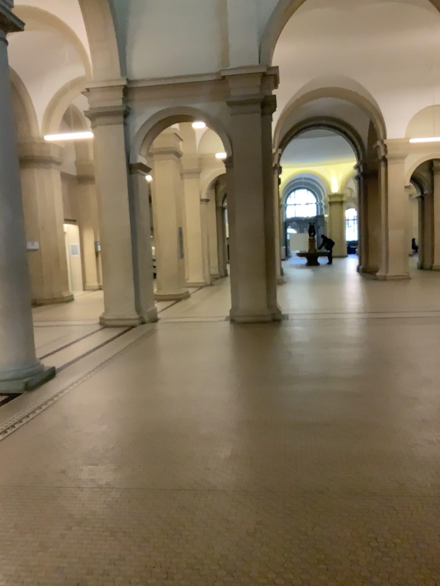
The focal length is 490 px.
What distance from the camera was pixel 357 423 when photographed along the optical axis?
405cm

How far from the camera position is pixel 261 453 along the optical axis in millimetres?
3561

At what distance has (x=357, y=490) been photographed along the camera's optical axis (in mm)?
3000

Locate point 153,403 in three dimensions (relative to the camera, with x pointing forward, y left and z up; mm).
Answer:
(4711, 629, -1118)

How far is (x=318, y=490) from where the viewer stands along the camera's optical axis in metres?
3.01

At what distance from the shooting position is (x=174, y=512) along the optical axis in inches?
111

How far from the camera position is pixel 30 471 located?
341cm

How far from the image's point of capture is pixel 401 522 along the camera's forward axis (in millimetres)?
2658

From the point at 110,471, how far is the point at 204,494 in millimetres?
737

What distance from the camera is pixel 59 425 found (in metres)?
4.24

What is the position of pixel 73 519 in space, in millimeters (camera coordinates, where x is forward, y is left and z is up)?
(2795, 830, -1329)

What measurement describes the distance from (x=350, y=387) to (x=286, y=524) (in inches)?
97.7

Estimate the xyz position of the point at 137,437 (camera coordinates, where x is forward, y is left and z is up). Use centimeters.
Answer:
(392, 65, -120)

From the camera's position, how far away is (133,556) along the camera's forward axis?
2.46 metres
